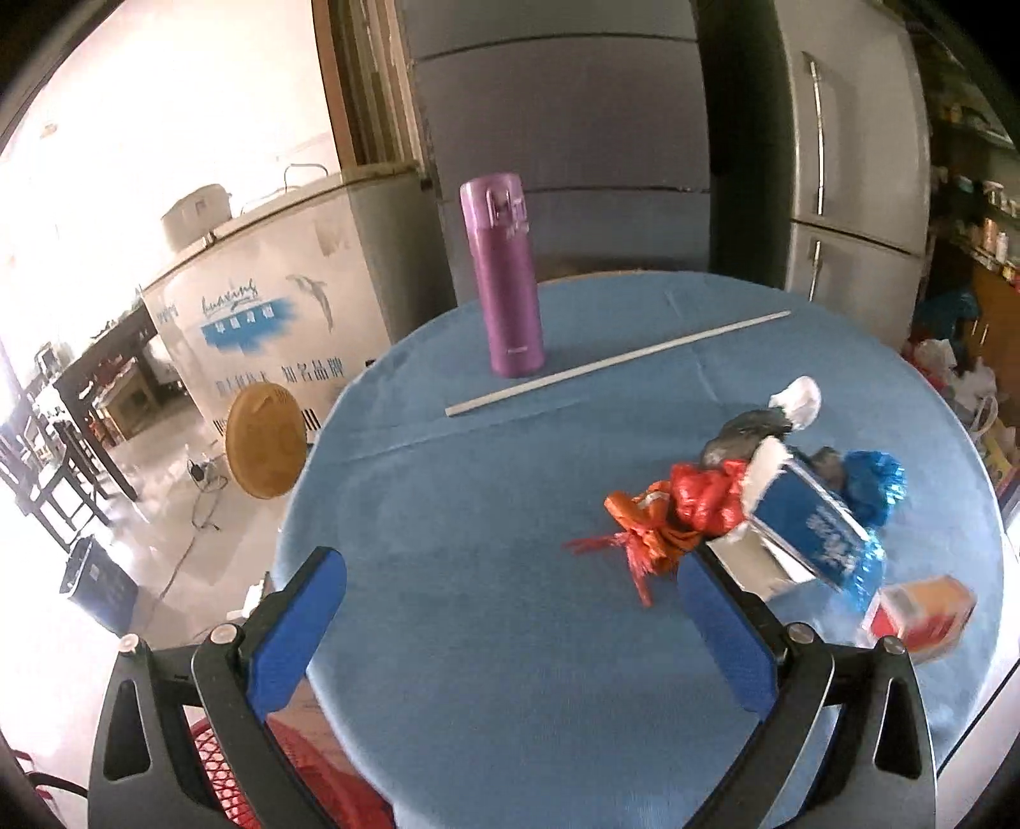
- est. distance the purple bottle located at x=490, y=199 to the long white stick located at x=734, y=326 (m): 0.386
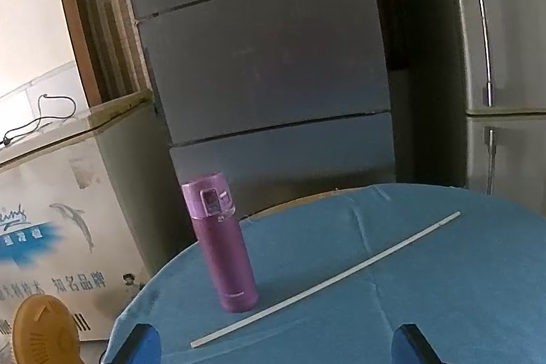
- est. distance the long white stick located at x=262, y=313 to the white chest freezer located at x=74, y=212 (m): 0.817
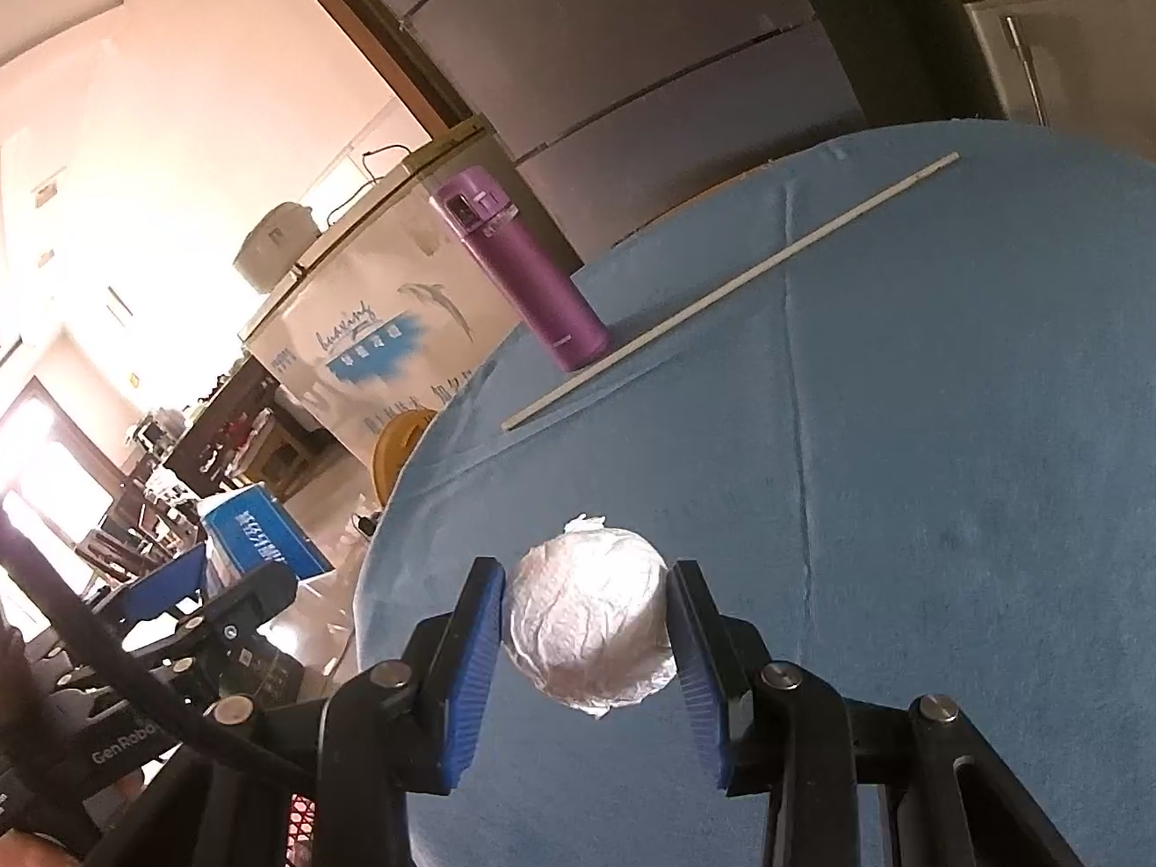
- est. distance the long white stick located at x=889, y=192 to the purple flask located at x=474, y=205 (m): 0.405
